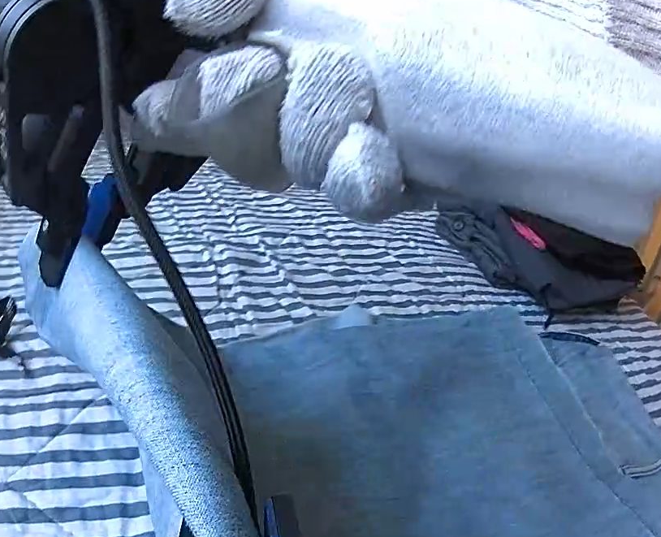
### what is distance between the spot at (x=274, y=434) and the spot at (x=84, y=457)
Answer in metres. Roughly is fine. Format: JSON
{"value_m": 0.12}

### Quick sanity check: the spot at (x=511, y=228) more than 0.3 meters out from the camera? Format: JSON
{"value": true}

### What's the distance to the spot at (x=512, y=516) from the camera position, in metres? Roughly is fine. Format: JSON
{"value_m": 0.26}

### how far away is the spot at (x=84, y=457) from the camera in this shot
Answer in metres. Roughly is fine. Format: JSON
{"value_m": 0.25}

